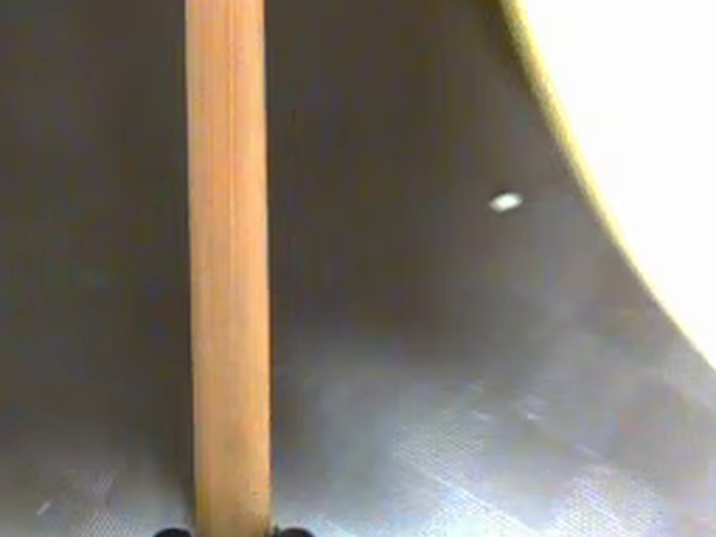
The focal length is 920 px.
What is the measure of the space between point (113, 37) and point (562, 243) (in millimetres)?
59

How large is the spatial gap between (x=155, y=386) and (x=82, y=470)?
0.047 feet

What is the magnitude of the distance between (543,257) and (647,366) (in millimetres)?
19

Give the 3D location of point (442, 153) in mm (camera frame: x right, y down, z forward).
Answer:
(9, -14, 111)

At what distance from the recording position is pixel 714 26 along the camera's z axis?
10.7cm

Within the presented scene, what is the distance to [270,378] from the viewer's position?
0.112 metres

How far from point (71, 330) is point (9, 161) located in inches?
0.86

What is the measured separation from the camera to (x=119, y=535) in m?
0.112

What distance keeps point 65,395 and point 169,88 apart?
0.040 m

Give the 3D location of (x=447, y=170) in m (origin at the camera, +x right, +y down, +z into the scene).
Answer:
(0.010, -0.012, 0.112)

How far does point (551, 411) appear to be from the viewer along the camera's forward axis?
0.117 meters

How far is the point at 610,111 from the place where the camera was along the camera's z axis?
9.8cm

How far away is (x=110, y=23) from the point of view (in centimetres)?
10.3

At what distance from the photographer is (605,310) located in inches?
4.58

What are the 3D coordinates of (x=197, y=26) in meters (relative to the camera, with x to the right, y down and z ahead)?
(-0.019, -0.028, 0.104)

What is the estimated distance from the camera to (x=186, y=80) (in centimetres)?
10.5

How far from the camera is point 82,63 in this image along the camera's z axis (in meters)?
0.104
